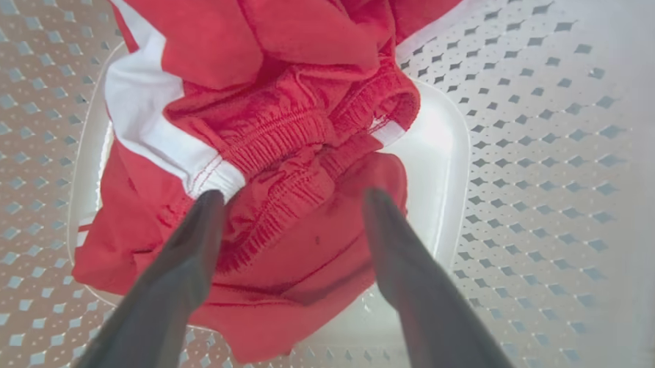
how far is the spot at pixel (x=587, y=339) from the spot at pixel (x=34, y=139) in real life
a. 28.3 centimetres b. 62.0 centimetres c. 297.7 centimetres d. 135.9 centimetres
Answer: a.
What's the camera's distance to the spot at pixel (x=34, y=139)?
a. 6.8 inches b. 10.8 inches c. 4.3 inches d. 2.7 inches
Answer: a.
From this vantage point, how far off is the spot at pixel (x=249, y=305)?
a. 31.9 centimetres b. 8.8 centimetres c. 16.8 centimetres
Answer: c.
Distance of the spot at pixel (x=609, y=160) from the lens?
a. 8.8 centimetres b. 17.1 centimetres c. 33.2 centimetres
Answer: b.
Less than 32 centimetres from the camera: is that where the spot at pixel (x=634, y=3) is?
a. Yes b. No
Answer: a.
